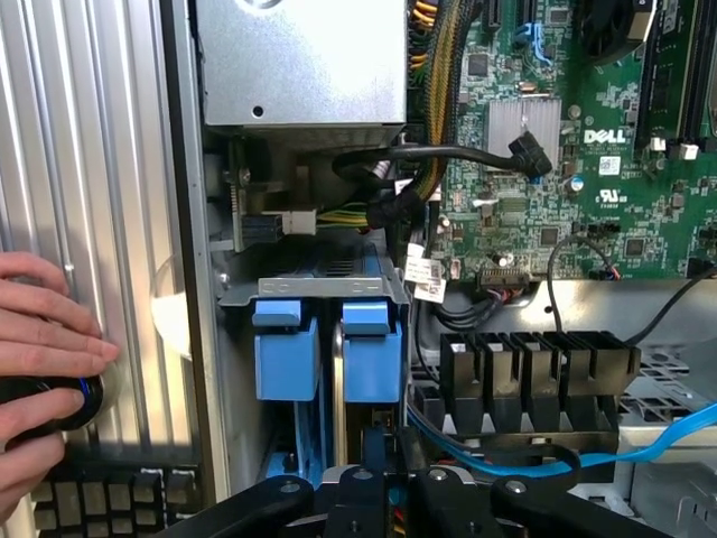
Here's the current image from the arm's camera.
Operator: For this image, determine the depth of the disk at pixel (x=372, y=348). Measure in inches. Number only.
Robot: 6.2
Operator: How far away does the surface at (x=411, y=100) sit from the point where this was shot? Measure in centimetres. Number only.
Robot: 26.3
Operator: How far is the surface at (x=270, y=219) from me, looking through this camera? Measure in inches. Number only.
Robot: 6.6
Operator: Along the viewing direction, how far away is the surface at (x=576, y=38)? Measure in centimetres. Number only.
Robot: 26.3
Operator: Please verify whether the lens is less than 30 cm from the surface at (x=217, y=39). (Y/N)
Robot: Y.
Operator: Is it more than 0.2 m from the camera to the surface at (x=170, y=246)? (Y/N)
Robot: Y.
